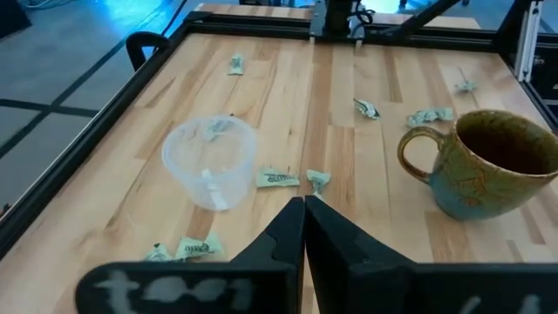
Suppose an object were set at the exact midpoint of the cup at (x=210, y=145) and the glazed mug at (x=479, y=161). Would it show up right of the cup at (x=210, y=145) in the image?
Yes.
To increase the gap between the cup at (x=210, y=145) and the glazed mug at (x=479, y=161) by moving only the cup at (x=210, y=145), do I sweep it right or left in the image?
Left.
